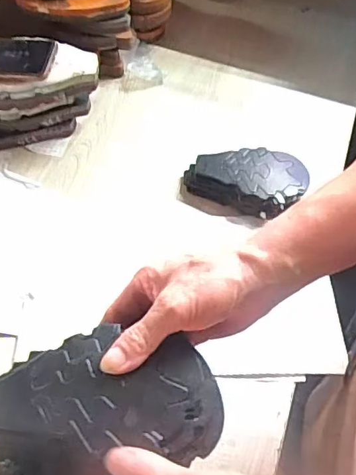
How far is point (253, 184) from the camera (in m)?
0.65
